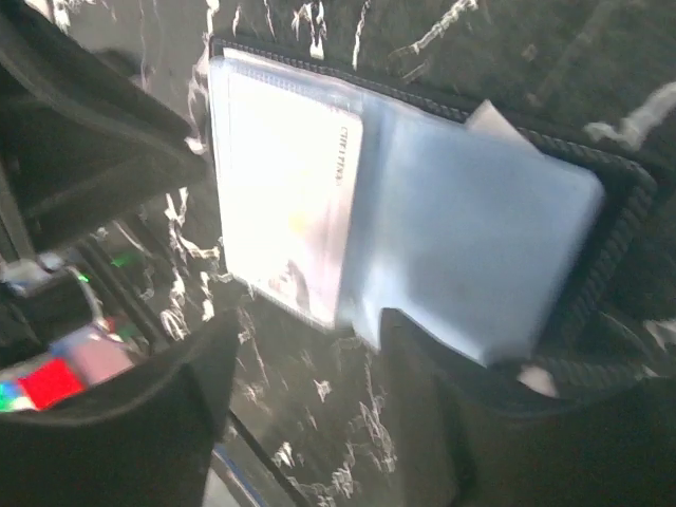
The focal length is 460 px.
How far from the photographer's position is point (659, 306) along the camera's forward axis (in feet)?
0.366

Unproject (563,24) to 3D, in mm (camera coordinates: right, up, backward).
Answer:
(48, 49, -100)

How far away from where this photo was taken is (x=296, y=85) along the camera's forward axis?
5.51 inches

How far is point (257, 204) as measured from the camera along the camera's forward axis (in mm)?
172

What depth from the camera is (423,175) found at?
0.420 ft

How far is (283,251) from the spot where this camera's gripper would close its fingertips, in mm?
37

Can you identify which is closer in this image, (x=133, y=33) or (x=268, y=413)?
(x=133, y=33)

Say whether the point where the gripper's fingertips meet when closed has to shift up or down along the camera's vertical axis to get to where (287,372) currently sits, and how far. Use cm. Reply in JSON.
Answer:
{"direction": "down", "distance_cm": 4.7}

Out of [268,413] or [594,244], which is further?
[268,413]

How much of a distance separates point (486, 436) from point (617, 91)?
0.257 feet

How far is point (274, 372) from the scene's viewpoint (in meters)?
0.270

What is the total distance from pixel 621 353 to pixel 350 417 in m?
0.141

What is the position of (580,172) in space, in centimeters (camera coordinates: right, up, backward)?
(5.3, 1.8, -10.2)

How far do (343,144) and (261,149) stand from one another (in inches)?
1.39

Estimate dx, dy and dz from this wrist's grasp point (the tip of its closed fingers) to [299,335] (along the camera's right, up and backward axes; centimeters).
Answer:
(-1.0, -2.1, -8.4)

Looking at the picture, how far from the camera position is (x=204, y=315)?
0.310 m

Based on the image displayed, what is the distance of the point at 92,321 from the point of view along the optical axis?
0.450m

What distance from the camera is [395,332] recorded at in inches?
5.01

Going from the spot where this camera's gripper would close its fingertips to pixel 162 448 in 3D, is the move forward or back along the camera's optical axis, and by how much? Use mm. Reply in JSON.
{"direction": "back", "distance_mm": 72}

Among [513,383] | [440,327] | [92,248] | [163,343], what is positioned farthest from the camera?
[92,248]

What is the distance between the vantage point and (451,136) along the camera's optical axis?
11.8 cm

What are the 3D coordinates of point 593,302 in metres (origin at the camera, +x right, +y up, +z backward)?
(0.066, -0.013, -0.122)

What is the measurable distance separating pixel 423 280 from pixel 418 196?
0.091ft

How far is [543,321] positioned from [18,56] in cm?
15.5

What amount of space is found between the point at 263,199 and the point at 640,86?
0.116 m

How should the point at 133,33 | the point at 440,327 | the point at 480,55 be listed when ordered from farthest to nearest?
1. the point at 133,33
2. the point at 440,327
3. the point at 480,55

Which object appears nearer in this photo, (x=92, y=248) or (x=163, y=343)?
(x=163, y=343)
